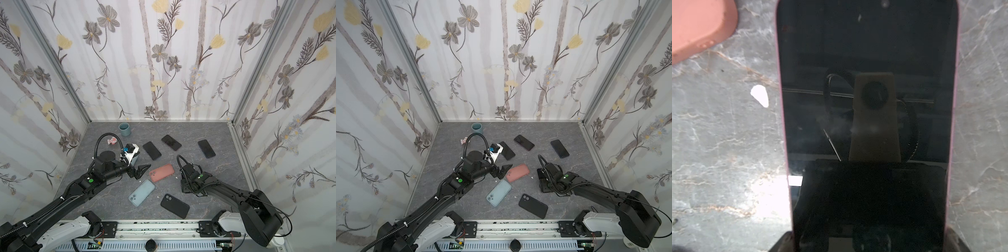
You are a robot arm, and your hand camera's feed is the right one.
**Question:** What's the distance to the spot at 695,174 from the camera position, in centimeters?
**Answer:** It's 13.1 cm away.

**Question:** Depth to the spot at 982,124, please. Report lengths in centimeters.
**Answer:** The camera is 9.5 cm from the spot at 982,124.

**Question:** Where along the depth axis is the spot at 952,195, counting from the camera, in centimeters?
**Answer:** Somewhere near 10.1 cm.

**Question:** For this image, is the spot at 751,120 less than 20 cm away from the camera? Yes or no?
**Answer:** yes

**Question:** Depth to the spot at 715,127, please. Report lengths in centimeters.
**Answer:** Approximately 12.6 cm.

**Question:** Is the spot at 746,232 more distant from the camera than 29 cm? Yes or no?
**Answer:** no

